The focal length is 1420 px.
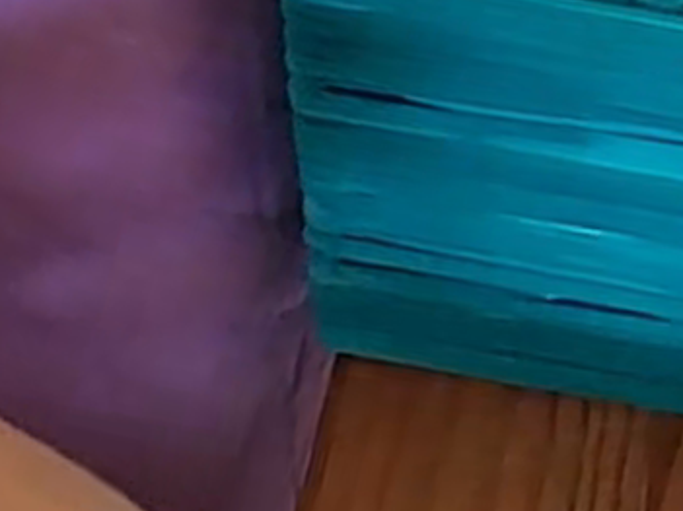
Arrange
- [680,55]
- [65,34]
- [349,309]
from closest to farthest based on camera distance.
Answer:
[680,55] < [65,34] < [349,309]

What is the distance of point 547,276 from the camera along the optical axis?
0.318 metres

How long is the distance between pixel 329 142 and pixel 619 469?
112mm

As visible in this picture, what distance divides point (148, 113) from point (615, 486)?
141mm

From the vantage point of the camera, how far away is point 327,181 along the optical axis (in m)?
0.312

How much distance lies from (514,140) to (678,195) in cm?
3.5

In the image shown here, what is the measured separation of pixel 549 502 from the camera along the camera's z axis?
13.38 inches

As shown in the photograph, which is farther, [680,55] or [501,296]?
[501,296]

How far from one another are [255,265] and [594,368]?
0.092 m

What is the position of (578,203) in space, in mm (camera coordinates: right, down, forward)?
(49, -11, 293)

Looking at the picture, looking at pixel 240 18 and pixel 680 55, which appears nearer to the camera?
pixel 680 55

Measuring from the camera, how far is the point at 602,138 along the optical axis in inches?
10.83

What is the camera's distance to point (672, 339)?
322 millimetres

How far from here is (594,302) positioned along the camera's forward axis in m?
0.320

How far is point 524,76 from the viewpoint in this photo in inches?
10.50

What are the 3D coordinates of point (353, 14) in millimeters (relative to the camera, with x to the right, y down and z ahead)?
(2, -45, 264)

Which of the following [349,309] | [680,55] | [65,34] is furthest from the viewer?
[349,309]

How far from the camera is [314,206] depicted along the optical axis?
0.322 m

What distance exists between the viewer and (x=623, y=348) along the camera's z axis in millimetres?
332

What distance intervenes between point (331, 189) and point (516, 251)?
0.141 ft

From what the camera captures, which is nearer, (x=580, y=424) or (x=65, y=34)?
(x=65, y=34)

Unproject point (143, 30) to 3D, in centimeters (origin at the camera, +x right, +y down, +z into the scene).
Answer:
(-4.0, -4.6, 29.5)
